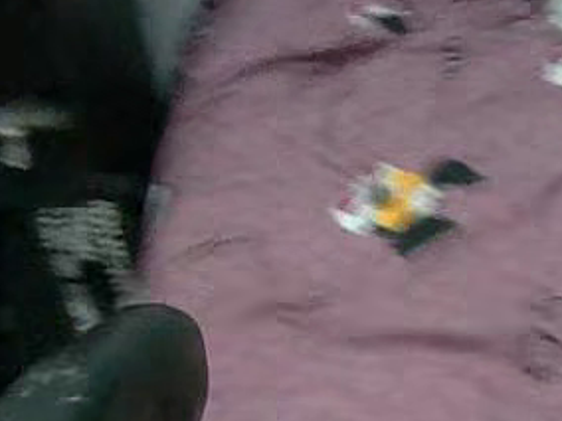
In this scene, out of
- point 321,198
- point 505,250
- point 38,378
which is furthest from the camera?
point 321,198

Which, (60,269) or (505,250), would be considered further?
(60,269)

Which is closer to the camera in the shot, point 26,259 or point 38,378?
point 38,378

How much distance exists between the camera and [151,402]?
85 millimetres

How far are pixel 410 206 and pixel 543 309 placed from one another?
0.184m

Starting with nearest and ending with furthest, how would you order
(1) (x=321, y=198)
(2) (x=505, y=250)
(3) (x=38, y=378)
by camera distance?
(3) (x=38, y=378) → (2) (x=505, y=250) → (1) (x=321, y=198)

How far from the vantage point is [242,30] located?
1054 mm

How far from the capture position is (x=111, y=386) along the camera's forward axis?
76 mm

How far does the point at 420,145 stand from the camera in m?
0.760

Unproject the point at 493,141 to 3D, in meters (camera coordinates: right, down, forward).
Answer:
(0.199, -0.065, 0.745)

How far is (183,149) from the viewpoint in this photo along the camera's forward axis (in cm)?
87.9

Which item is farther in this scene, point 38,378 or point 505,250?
point 505,250

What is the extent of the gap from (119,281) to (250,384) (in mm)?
565

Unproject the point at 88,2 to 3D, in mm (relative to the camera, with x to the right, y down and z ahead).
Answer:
(-237, -258, 1102)

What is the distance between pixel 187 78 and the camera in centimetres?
105.6

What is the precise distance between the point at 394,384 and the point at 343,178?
288mm

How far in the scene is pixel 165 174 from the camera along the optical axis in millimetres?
875

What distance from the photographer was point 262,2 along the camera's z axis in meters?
1.099

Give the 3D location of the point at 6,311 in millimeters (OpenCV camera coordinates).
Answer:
(-340, 131, 1070)

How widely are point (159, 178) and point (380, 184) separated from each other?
29.6 cm

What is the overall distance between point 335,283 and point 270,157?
0.231m

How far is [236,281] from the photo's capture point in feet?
2.053
